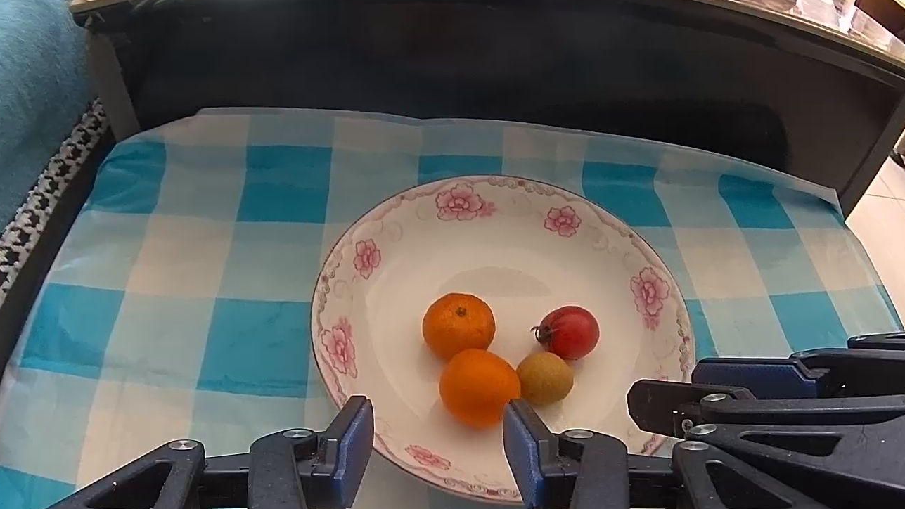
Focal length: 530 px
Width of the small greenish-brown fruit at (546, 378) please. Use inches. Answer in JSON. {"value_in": 1.0}
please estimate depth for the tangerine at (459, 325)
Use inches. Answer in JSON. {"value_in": 9.4}
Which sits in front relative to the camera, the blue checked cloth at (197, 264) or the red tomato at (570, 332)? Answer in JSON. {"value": "red tomato"}
